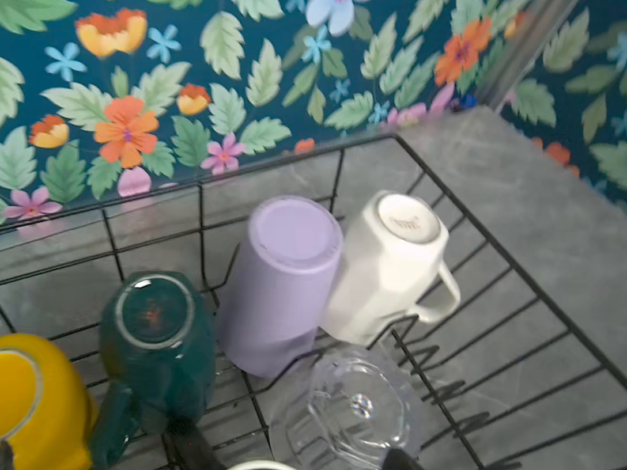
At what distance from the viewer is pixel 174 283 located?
0.739 ft

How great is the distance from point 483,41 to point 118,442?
2.234ft

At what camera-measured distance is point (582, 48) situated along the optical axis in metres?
0.667

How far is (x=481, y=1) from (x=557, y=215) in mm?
273

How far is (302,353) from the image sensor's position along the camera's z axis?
1.024 ft

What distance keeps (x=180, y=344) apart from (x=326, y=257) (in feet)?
0.331

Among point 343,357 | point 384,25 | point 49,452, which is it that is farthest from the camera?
point 384,25

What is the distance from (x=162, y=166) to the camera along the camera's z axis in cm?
45.3

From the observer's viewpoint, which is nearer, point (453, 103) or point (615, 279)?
point (615, 279)

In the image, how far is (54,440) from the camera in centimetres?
17.9

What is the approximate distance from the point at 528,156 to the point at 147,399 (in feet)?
1.999

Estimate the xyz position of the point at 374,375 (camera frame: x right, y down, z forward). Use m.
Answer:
(0.034, 0.082, 0.258)

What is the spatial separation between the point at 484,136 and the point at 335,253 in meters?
0.485

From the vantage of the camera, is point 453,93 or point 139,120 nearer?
point 139,120

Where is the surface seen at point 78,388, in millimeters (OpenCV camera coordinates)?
(-140, 87, 201)

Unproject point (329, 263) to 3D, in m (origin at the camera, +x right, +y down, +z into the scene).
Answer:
(0.006, 0.017, 0.247)

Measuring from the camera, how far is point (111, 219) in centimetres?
40.5

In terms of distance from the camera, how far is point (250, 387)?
1.048 feet

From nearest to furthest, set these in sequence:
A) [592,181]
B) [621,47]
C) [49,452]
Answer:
[49,452] < [621,47] < [592,181]

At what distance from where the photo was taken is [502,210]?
0.568 meters

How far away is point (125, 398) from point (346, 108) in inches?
18.89

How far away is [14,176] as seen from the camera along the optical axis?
340 millimetres

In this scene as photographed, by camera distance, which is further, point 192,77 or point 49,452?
point 192,77
